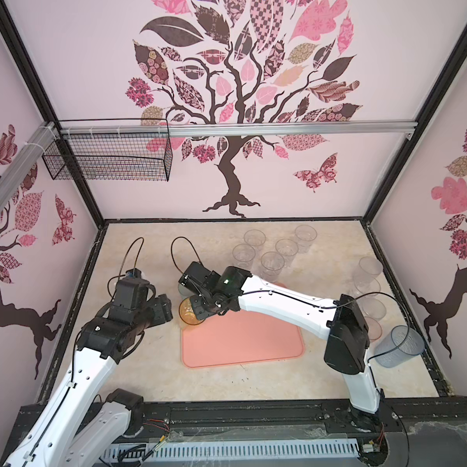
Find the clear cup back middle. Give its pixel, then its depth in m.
(287, 248), 1.091 m
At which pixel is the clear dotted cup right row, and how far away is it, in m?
(371, 265), 1.007 m
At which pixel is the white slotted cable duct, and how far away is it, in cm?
(335, 446), 72.4 cm
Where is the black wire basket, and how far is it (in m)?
(80, 149), 0.958 m
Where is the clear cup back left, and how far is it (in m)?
(253, 238), 1.129 m
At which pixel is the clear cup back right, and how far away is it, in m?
(304, 234), 1.127 m
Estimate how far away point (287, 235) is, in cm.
118.7
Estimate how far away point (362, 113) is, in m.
0.931
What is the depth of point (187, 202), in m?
1.207
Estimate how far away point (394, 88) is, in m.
0.877
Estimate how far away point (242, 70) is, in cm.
82.0
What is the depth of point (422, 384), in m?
0.821
